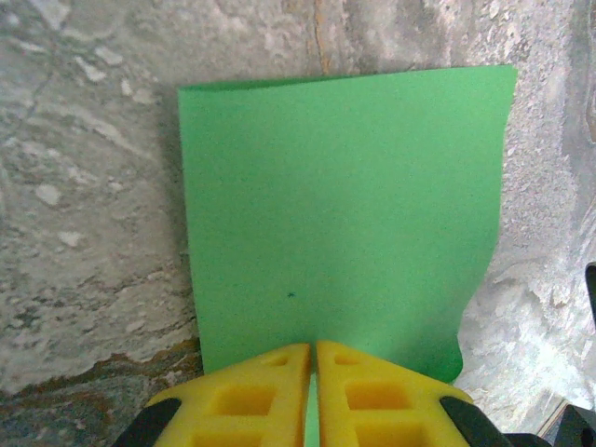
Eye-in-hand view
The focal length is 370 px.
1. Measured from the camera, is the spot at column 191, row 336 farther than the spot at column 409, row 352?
No
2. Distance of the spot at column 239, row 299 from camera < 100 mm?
Yes
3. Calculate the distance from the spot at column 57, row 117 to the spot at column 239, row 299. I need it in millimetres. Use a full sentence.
A string stretched from the spot at column 57, row 117 to the spot at column 239, row 299 would measure 43 mm.
